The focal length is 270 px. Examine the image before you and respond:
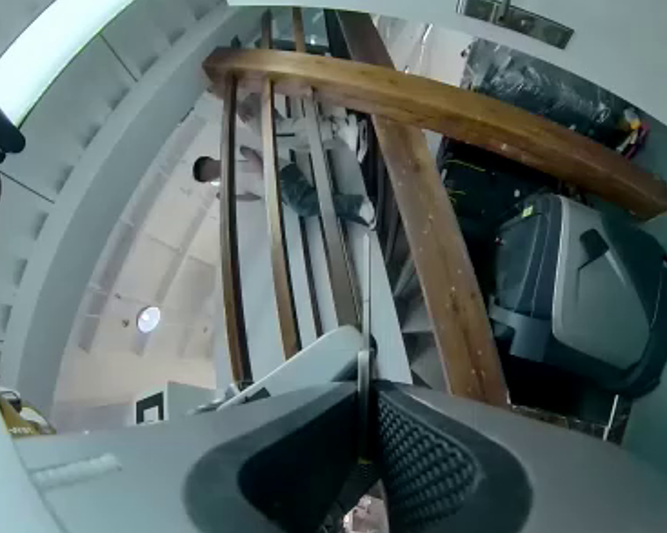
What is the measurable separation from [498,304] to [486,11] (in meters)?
0.922

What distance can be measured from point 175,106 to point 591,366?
2062 mm

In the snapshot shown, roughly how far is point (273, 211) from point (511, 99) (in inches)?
54.01

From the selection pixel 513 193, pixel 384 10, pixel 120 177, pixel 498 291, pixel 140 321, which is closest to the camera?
pixel 384 10

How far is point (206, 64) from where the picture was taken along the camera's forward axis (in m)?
1.154

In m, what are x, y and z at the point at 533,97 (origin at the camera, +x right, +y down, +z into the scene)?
(1.040, -0.905, 1.073)

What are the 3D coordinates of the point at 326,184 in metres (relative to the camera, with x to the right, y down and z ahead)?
(-0.029, -0.284, 0.931)

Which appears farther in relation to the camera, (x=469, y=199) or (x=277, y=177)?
(x=469, y=199)

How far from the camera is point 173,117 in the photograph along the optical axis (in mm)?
1194

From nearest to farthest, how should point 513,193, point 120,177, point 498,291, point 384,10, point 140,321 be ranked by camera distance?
point 384,10, point 498,291, point 120,177, point 513,193, point 140,321

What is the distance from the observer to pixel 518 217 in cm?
87.1

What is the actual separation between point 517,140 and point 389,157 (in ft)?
1.690

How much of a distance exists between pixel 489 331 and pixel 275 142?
1053 millimetres

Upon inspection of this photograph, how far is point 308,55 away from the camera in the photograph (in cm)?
104.9

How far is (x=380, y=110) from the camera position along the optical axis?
1047 mm

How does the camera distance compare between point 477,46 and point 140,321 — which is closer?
point 477,46

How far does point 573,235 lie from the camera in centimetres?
66.6

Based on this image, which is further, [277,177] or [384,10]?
[277,177]

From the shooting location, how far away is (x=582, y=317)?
0.642 m

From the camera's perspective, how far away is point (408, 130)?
105.1cm

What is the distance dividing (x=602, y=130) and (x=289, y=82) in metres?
1.693

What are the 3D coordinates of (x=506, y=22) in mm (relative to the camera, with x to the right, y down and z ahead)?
(461, -686, 509)

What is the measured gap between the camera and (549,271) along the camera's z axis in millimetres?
684
